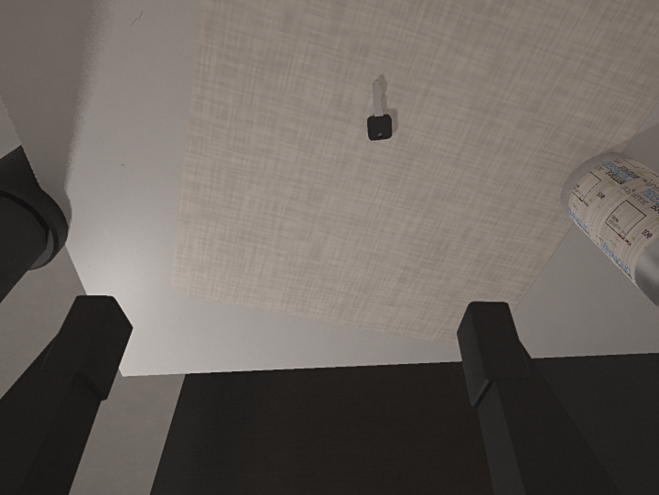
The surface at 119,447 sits 218.7 cm from the camera.
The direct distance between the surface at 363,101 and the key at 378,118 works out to 1.8 cm.
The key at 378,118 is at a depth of 34.9 cm.
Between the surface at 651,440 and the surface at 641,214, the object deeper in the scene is the surface at 651,440.
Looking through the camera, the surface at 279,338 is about 48.8 cm away.
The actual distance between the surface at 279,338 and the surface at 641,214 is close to 35.3 cm.
